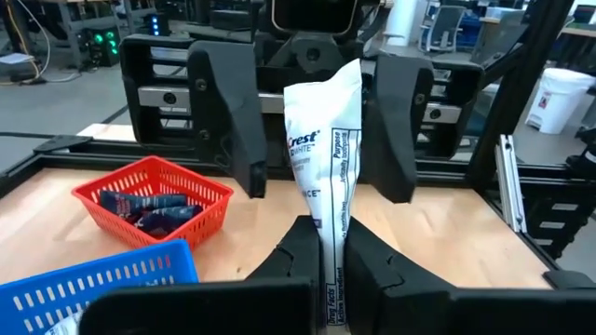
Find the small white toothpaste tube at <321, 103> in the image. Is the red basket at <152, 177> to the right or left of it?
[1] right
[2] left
2
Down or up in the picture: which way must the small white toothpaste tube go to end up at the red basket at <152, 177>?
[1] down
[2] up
1
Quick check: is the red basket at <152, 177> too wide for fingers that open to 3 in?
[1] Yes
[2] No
1
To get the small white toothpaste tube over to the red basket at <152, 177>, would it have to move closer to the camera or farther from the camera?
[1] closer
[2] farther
2
